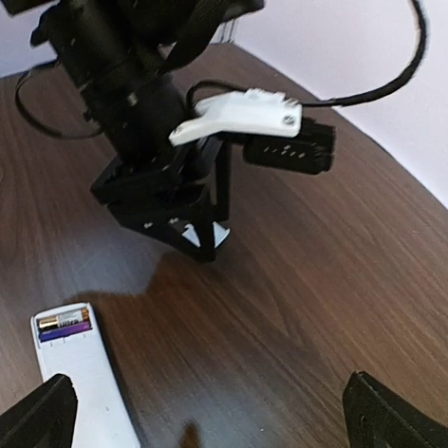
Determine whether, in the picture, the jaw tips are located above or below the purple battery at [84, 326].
below
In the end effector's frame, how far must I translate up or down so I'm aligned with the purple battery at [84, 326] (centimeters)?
down 8.1cm
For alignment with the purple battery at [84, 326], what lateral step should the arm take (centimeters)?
left 9.9cm
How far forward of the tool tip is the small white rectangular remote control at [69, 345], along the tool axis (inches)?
4.1in
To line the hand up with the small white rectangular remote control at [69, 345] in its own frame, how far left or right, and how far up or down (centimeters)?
left 10.7cm; down 8.7cm
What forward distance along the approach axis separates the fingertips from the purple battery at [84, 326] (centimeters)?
12.0cm
